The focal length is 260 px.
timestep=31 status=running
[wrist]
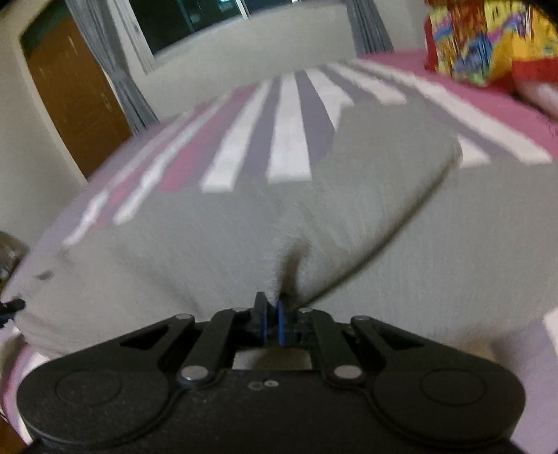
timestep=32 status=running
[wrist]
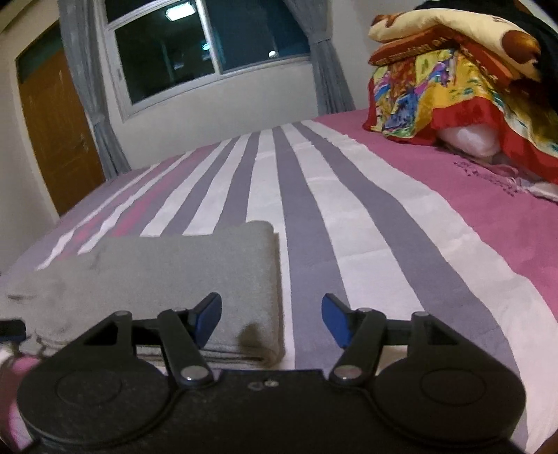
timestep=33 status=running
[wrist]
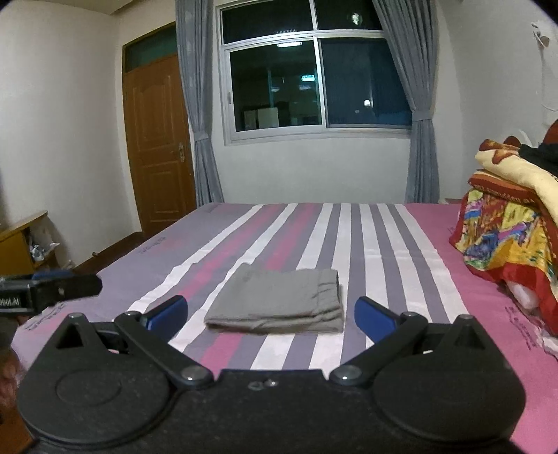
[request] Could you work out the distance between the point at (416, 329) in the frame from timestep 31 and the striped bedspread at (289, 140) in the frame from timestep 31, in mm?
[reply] 356 mm.
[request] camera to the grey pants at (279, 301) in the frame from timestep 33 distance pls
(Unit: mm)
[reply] 564 mm.
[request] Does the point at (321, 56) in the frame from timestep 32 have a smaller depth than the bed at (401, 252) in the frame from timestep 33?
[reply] No.
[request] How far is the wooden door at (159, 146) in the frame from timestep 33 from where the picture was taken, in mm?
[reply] 2365 mm.
